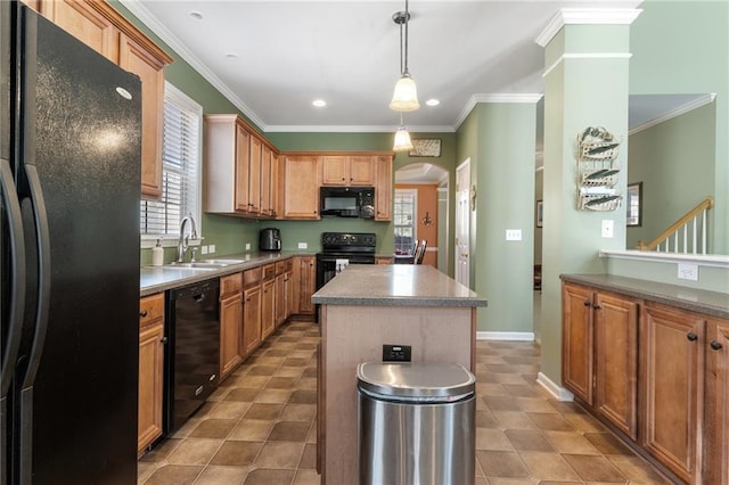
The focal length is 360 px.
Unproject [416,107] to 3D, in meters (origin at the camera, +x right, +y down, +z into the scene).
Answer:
(0.33, -0.87, 2.36)

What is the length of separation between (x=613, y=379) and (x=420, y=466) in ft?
5.04

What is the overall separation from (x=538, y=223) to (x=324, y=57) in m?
6.65

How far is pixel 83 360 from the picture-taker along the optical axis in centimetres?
117

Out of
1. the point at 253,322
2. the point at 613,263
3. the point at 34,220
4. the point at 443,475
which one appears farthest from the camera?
the point at 253,322

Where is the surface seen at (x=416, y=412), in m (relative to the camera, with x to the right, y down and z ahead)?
(0.17, 0.56, 1.19)

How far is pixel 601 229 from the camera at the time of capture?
2637mm

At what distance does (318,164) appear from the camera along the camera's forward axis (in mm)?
5250

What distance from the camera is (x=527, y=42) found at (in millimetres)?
3035

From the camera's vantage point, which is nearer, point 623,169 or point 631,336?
point 631,336

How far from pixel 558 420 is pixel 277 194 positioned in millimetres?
4214

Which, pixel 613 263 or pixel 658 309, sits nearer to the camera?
pixel 658 309

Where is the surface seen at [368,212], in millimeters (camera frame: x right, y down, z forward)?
(57, -430, 5191)

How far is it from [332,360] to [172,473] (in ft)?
3.48

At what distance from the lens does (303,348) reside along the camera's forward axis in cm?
378

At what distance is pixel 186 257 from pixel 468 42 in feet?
10.1

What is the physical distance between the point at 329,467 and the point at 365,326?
0.63 metres

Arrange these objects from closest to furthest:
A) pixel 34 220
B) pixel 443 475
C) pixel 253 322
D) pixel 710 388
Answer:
pixel 34 220 < pixel 443 475 < pixel 710 388 < pixel 253 322

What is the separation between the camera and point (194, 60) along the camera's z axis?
132 inches

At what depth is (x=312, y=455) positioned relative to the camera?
1.97 metres

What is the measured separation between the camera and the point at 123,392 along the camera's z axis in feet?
4.52

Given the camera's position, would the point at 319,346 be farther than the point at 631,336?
No

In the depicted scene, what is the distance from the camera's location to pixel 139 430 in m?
1.77
